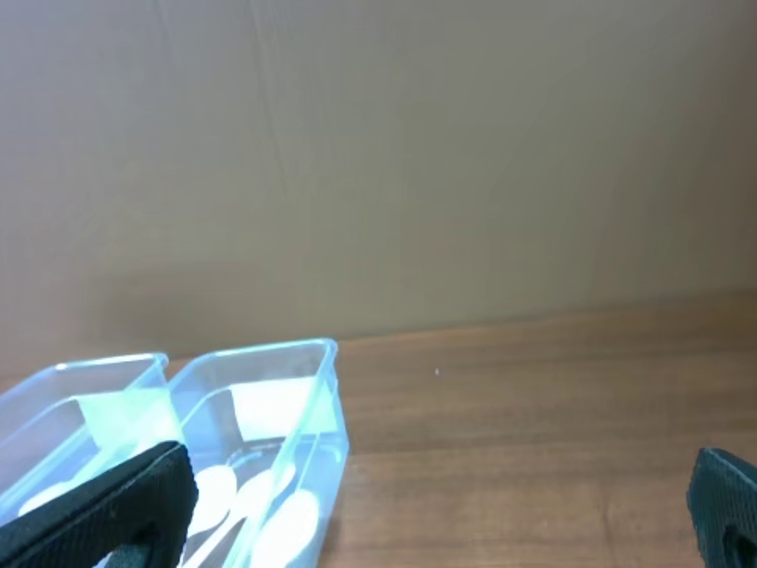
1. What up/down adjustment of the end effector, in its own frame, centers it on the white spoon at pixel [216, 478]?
down 9.6 in
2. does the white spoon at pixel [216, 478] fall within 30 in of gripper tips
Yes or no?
yes
